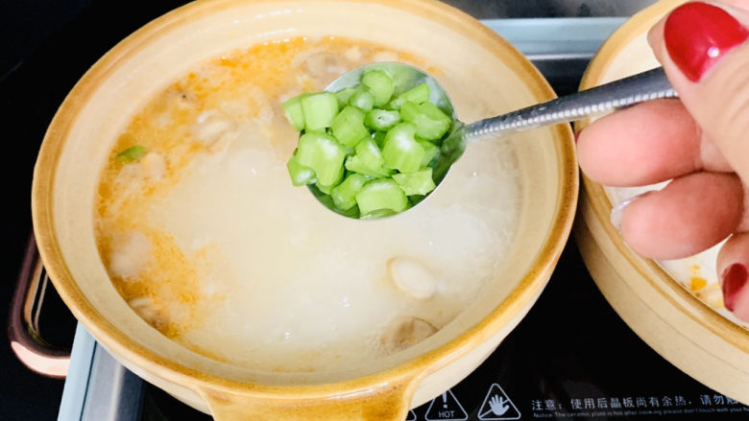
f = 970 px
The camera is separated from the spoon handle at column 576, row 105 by 11 inches.
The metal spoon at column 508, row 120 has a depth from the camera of 11 inches.
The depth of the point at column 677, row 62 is 9 inches.
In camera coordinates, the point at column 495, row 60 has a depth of 13 inches.
